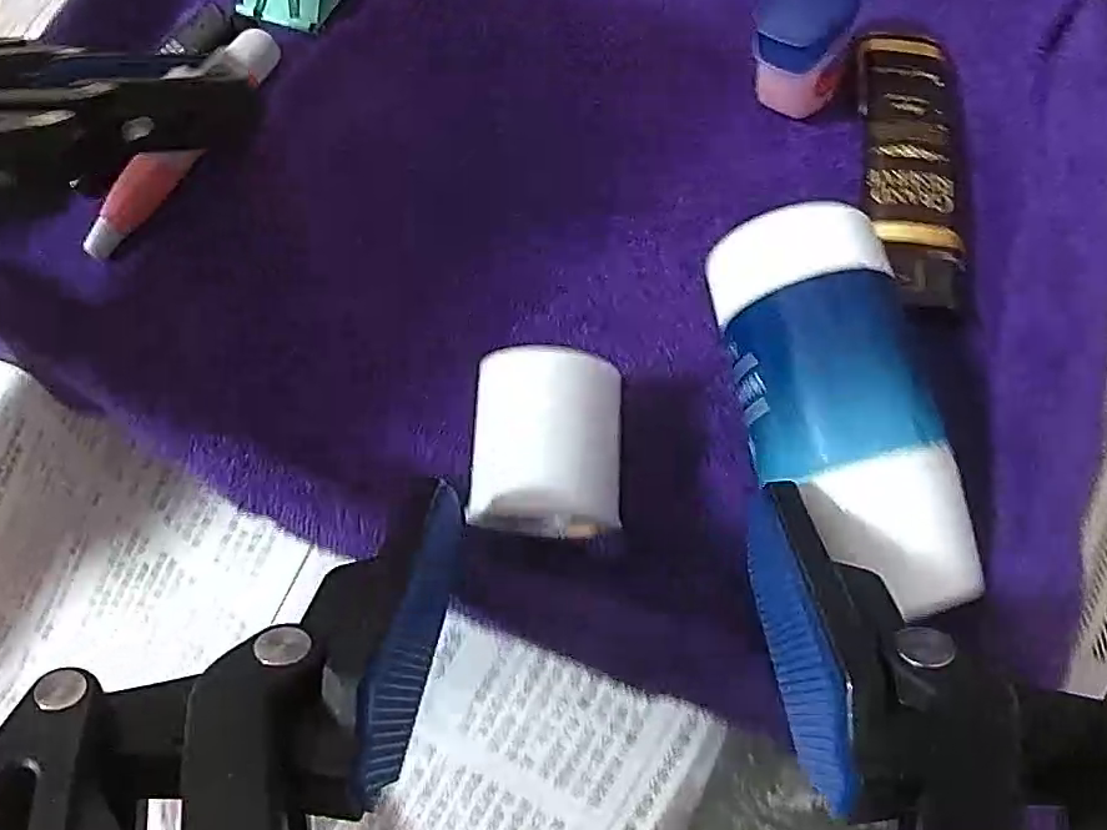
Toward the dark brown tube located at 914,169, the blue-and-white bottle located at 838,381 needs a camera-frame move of 3 cm right, 4 cm up and 4 cm forward.
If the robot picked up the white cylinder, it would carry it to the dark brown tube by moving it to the right in the frame.
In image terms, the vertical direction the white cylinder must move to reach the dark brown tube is up.
